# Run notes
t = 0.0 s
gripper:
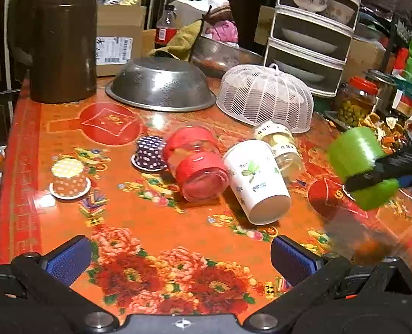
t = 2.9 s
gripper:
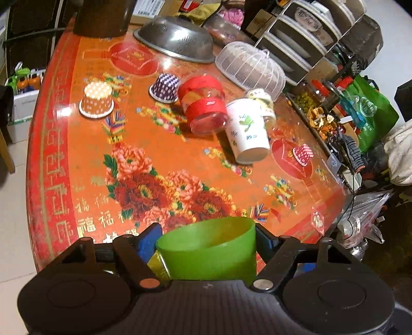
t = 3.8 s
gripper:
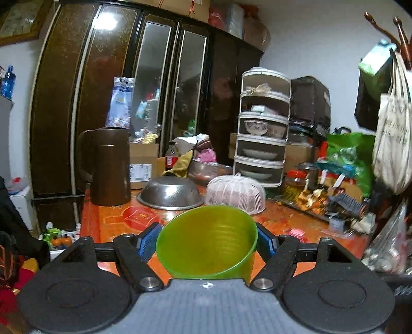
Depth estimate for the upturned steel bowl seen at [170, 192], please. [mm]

631 millimeters

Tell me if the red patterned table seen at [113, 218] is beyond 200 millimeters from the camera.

Yes

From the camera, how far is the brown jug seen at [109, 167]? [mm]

555 millimeters

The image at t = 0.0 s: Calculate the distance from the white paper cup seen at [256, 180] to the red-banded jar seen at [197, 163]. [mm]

65 millimeters

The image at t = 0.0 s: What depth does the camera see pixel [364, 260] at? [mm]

288 millimeters

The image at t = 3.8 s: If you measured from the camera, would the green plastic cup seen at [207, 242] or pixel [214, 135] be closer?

The green plastic cup seen at [207, 242]

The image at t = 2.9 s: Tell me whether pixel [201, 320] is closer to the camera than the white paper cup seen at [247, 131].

Yes

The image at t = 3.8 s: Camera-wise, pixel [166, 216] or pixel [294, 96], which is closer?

Pixel [166, 216]

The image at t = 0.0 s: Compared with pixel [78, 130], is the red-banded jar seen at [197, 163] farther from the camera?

No

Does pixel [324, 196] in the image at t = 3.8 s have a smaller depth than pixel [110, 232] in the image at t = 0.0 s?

No

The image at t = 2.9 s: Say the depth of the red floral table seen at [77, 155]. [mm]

169 millimeters

